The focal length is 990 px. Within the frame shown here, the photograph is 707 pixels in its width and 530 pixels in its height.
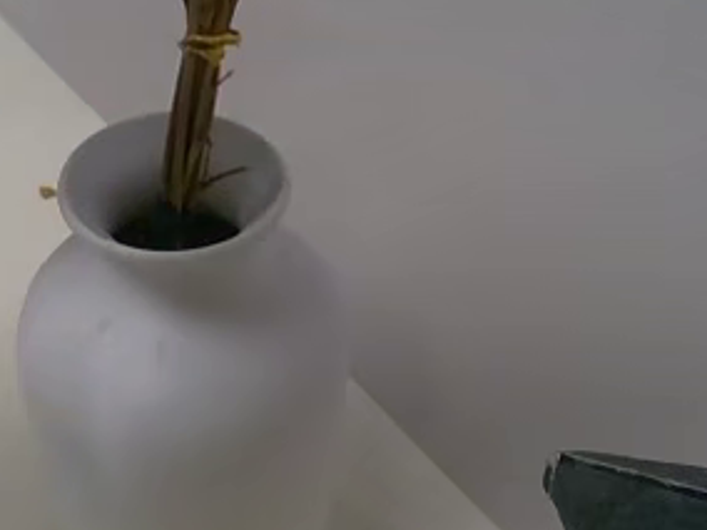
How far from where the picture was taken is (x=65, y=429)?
21.1 cm

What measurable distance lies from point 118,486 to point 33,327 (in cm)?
4.2

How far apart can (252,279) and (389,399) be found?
15.5 cm

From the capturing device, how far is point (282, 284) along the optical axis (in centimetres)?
20.9

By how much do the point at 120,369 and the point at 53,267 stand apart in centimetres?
3.1

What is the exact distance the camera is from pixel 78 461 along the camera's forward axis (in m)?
0.215

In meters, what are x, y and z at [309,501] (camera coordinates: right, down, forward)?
(-0.010, 0.057, 0.237)

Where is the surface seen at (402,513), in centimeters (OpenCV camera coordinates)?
(1.6, 8.0, 31.6)

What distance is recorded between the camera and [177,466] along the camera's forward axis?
21.5 centimetres

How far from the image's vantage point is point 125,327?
20.6cm

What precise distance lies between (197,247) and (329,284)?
1.22 inches

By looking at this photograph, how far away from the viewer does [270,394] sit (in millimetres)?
210

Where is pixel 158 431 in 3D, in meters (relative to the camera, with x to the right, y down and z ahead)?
(-0.042, 0.036, 0.210)

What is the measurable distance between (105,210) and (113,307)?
0.021 metres

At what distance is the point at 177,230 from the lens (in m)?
0.210

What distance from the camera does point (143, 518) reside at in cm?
22.5

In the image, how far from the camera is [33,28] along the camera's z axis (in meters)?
0.509
